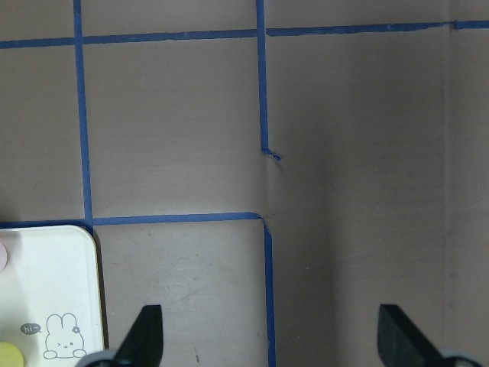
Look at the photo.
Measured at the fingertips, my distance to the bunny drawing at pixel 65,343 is 44.7 centimetres.
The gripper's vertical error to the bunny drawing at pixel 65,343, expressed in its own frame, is 19.6 centimetres down.
